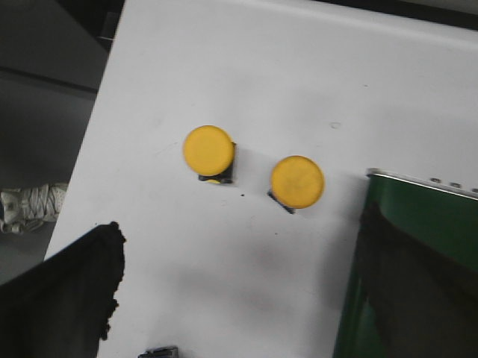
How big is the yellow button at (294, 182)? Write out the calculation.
Actual size: about 3.8 cm
Edges: (271, 182), (324, 182)
Apparent size = 324 - 271 = 53 px
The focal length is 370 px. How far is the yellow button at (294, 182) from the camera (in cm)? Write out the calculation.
Depth = focal length * actual size / apparent size = 370 * 3.8 / 53 = 26.5 cm
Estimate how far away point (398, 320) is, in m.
0.095
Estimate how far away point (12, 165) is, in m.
1.156
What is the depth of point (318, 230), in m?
0.325
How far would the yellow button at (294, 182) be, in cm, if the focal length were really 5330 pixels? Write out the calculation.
Depth = focal length * actual size / apparent size = 5330 * 3.8 / 53 = 382.2 cm
